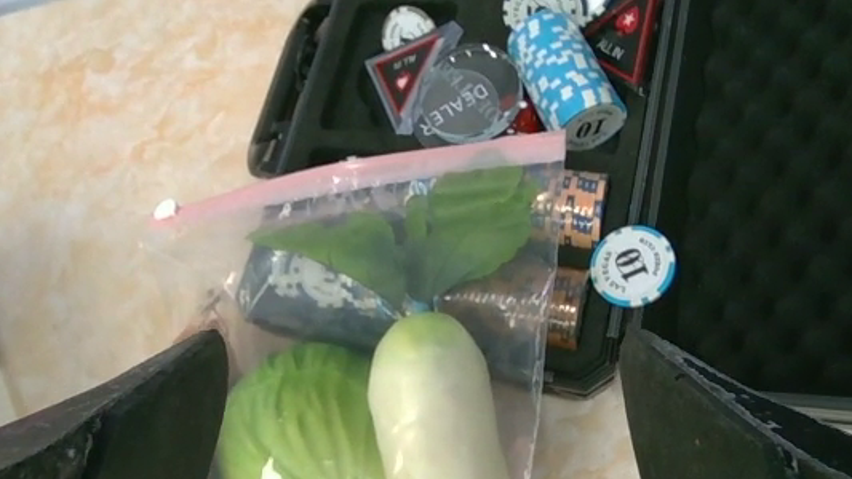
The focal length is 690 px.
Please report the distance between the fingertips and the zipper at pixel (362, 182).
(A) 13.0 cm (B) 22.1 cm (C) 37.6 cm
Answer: (B)
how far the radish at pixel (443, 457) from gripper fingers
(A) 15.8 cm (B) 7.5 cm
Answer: (A)
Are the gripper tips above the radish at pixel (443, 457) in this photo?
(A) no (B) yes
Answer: (B)
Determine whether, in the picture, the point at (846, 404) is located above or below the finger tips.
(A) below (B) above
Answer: (A)
